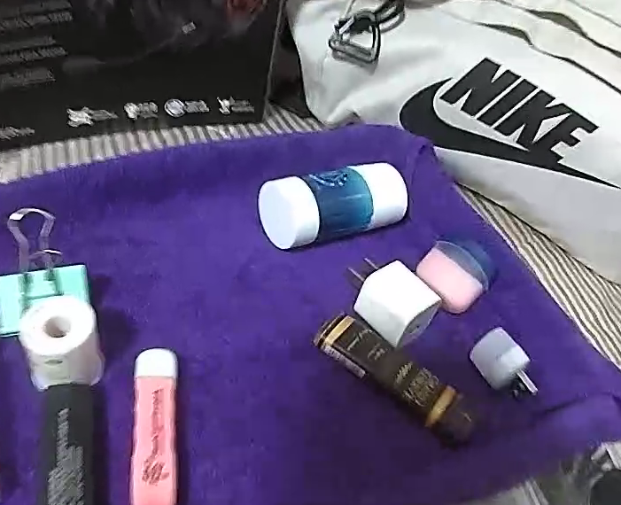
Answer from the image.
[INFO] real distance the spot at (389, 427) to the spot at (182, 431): 8.5 centimetres.
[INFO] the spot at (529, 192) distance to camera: 33.8 centimetres.
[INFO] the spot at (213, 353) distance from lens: 22.4 centimetres.
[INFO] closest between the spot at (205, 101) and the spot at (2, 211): The spot at (2, 211).
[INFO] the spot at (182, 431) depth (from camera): 19.4 centimetres.
